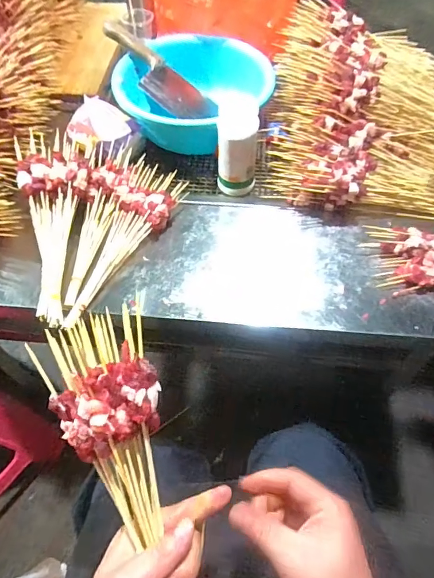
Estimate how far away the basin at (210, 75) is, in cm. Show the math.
Edge pixels: (111, 90), (274, 90)
Actual size ≈ 33.6 cm
Apparent size = 274 - 111 = 163 px
Focal length ≈ 420 px
Depth = focal length * actual size / apparent size = 420 * 33.6 / 163 = 86.6 cm
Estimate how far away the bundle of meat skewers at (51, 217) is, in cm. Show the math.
Edge pixels: (41, 135), (49, 326)
Actual size ≈ 28.0 cm
Apparent size = sqrt((49 - 41)^2 + (326 - 135)^2) = 191 px
Depth = focal length * actual size / apparent size = 420 * 28.0 / 191 = 61.6 cm
